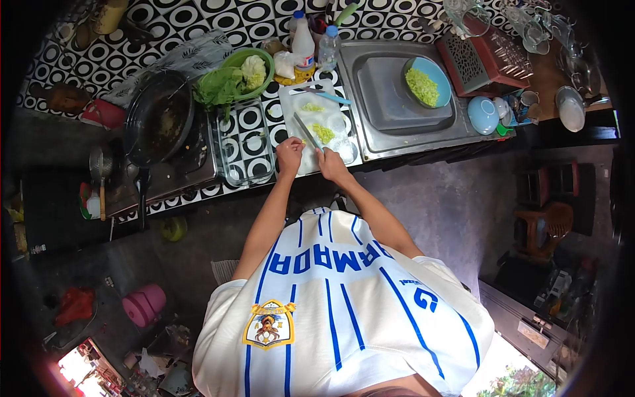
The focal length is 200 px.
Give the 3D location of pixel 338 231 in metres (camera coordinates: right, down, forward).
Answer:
(0.048, 0.087, 0.445)

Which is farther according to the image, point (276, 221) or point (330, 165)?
point (330, 165)

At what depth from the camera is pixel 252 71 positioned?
58.9 centimetres

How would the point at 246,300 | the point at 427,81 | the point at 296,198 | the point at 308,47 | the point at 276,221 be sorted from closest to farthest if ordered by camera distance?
1. the point at 246,300
2. the point at 276,221
3. the point at 308,47
4. the point at 427,81
5. the point at 296,198

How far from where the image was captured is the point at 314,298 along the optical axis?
9.27 inches

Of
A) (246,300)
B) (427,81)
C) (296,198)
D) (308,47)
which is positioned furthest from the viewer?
(296,198)

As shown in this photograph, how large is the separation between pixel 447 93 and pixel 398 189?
1.044 m

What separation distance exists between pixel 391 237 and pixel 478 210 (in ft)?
6.771

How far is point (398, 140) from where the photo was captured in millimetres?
693

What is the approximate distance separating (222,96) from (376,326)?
635mm

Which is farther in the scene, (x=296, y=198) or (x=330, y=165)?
(x=296, y=198)

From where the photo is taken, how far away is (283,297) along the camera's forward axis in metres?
0.244

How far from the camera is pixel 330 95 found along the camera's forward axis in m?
0.666

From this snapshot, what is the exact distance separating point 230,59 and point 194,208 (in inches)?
47.34

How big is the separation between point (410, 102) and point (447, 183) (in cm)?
132.8

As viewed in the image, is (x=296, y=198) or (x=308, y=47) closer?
(x=308, y=47)

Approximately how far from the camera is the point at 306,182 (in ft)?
5.050

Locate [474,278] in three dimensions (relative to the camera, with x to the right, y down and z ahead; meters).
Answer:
(1.857, 1.016, 1.686)

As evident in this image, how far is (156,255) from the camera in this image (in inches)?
57.80

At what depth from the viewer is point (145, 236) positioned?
1.455 m

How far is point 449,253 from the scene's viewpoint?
1.600 meters

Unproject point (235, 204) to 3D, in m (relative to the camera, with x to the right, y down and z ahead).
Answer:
(-0.636, 0.099, 1.522)

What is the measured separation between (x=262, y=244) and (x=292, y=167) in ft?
0.864
